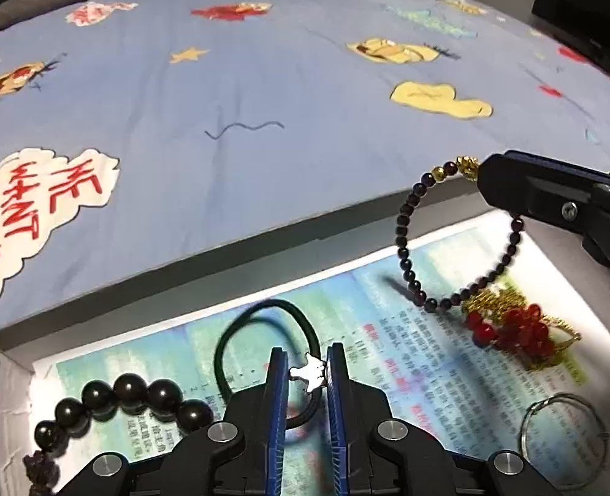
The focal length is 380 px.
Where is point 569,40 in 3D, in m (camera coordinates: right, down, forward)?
(1.076, -0.869, 1.095)

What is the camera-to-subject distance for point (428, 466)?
0.208 ft

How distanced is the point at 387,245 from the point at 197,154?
0.140m

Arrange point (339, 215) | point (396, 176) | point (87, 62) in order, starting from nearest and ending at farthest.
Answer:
point (339, 215)
point (396, 176)
point (87, 62)

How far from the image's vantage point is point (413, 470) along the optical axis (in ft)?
0.206

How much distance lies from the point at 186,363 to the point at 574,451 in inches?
6.87

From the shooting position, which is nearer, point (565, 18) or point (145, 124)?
point (145, 124)

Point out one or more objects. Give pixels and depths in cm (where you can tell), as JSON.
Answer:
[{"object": "dark red bead bracelet", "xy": [407, 253]}, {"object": "grey tray", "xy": [3, 352], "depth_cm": 12.0}, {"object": "black bead bracelet", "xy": [124, 401]}, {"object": "black cord bracelet", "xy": [241, 334]}, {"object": "thin silver ring bangle", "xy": [562, 441]}]

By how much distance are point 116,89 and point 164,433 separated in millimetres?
317

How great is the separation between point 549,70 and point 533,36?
0.279 meters

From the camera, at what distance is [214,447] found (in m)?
0.071

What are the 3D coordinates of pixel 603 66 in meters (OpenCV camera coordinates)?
(1.133, -0.713, 0.979)

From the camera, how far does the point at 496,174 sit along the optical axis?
11.2cm

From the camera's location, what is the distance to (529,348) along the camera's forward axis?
0.490ft

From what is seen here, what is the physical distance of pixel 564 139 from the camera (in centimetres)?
30.3

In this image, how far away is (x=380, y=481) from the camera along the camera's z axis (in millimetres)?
65

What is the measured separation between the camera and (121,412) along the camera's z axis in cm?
12.7

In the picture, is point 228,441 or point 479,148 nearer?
point 228,441
